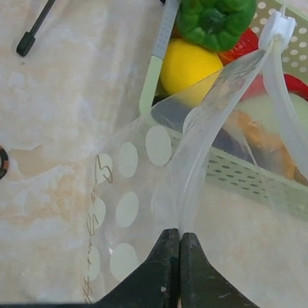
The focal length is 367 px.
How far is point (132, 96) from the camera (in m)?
0.39
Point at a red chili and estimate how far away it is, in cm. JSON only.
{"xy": [300, 86], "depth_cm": 47.8}
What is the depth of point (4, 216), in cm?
31.1
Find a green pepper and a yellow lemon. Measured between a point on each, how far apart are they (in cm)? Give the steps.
Green pepper: pixel (216, 8), depth ≈ 32.7 cm
Yellow lemon: pixel (190, 66), depth ≈ 35.8 cm
Gap in the image plane ≈ 4.7 cm
Depth gap = 35.8 - 32.7 = 3.1 cm
Straight-line distance = √(gap in the image plane² + depth gap²) = √(4.7² + 3.1²) = 5.6 cm
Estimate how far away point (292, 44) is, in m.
0.45
